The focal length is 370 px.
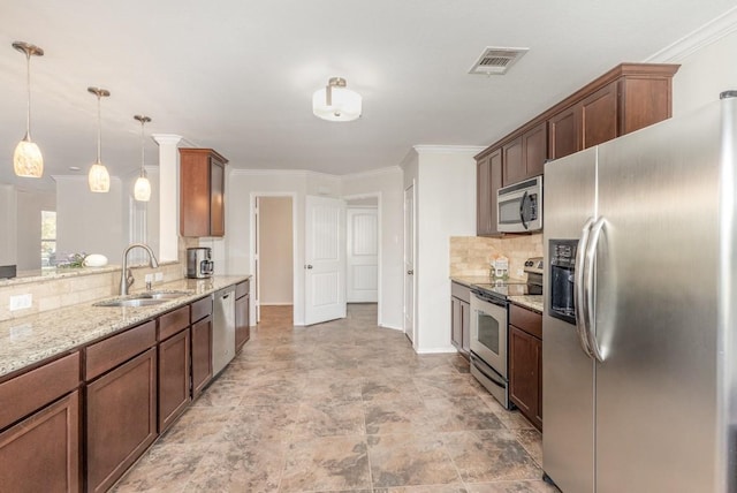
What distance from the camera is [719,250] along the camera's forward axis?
108 cm

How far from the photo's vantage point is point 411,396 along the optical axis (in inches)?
122

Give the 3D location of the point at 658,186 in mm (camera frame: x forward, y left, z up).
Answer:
(1278, -1011, 211)

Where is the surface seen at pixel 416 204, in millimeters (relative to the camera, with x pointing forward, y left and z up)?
(4473, -584, 513)

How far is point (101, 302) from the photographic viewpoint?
2.50 metres

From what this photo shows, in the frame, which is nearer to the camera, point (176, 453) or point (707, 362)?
point (707, 362)

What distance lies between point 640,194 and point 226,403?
3.08 m

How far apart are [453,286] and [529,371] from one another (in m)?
1.82

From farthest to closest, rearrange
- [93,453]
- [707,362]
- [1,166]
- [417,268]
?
[1,166] → [417,268] → [93,453] → [707,362]

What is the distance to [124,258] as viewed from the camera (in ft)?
9.21

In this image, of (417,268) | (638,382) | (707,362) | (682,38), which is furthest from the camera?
(417,268)

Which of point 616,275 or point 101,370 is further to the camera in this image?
point 101,370

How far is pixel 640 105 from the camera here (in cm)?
211

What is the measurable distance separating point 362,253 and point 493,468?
594 centimetres

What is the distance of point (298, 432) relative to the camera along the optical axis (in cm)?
252

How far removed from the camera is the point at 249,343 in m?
4.74

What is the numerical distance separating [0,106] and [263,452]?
362cm

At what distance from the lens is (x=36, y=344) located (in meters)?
1.45

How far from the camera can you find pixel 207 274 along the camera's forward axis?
4.21m

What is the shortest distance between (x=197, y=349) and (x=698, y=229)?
10.3 ft

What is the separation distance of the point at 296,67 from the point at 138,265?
2.19 m

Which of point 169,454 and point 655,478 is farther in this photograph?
point 169,454

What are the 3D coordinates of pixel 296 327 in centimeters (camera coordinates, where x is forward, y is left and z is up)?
(561, 110, -124)
